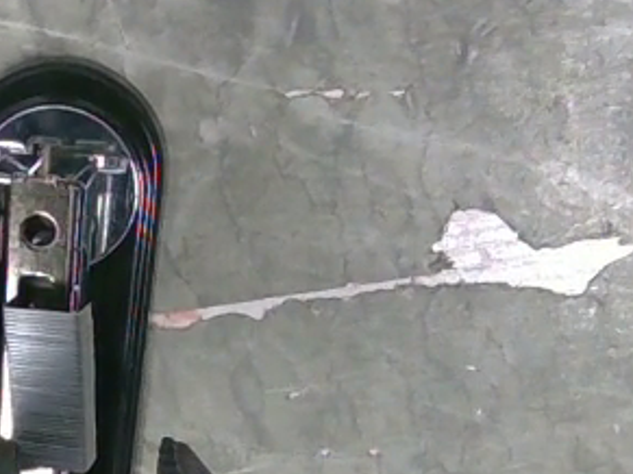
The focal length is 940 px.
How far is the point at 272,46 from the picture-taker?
6.58 inches

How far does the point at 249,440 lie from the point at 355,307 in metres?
0.03

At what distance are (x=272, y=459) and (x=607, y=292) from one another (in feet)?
0.23

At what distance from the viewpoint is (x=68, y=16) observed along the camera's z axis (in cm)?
16.2

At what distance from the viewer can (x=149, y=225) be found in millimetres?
164

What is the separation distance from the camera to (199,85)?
16.7cm

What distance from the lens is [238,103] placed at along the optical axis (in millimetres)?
169

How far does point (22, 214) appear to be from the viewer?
0.463 ft

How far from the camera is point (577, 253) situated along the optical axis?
18.2 cm

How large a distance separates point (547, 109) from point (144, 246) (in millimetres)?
73

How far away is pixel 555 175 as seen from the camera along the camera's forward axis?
17.8cm

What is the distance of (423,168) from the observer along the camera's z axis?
175 millimetres

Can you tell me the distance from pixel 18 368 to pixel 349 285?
0.07 meters

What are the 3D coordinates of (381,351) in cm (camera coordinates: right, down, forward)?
(1.2, 2.2, 18.2)

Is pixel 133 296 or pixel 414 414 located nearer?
pixel 133 296

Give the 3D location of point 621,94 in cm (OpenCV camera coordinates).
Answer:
(5.0, -2.3, 17.6)

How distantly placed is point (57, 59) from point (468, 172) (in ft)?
0.25

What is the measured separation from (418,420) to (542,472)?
1.06 inches

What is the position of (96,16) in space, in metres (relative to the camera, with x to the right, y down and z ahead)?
(-0.038, -0.038, 0.162)
